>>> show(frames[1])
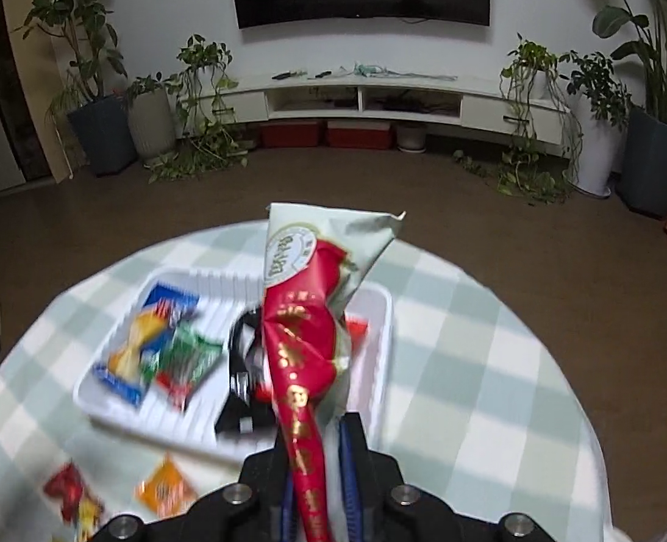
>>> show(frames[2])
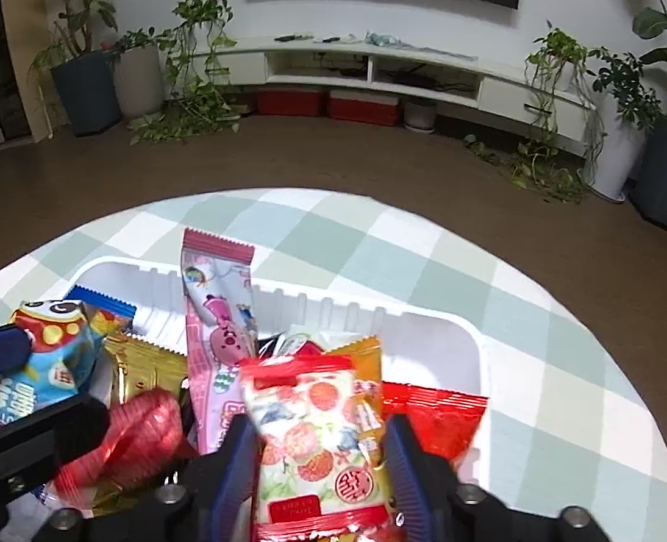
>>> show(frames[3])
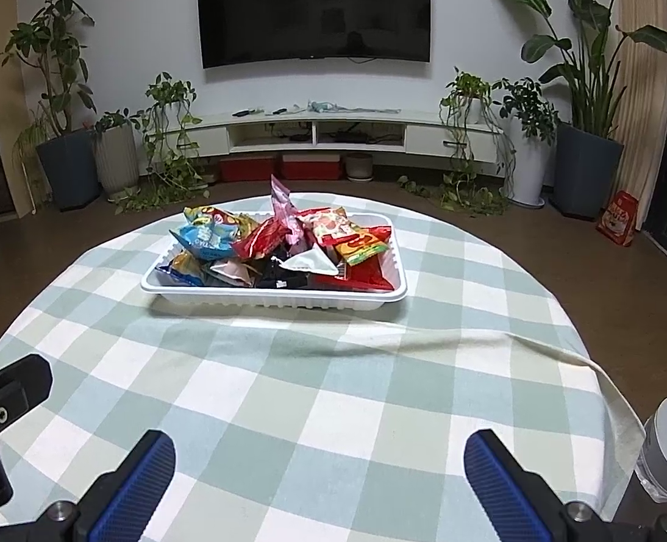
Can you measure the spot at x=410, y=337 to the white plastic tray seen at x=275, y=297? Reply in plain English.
They're about 13.2 cm apart.
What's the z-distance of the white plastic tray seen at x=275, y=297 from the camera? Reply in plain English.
Somewhere near 35.2 cm.
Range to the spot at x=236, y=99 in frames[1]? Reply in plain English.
About 178.5 cm from the camera.
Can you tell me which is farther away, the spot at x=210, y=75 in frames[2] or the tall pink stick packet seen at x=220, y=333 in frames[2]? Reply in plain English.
I think the spot at x=210, y=75 in frames[2].
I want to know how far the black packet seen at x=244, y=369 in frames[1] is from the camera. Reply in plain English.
Its depth is about 28.2 cm.
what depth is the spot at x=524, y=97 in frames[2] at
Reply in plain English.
Estimated at 137.1 cm.
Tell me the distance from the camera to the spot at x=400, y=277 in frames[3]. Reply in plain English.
About 37.4 cm from the camera.
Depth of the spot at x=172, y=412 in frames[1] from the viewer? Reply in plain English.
Depth: 29.2 cm.
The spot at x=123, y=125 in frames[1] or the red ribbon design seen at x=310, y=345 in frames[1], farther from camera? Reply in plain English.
Probably the spot at x=123, y=125 in frames[1].
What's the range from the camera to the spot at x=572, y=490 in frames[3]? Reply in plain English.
The depth is 19.4 cm.
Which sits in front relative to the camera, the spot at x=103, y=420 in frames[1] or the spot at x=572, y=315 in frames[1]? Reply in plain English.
The spot at x=103, y=420 in frames[1] is nearer the lens.
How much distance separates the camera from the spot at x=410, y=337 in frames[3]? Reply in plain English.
I'd say 33.1 cm.
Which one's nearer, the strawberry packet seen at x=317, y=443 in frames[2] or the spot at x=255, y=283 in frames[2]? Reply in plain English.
The strawberry packet seen at x=317, y=443 in frames[2] sits closer.
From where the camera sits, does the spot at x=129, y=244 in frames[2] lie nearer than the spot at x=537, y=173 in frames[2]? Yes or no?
yes
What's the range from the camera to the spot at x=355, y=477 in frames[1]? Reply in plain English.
Roughly 7.8 cm from the viewpoint.
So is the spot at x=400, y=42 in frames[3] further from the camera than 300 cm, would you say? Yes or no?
no
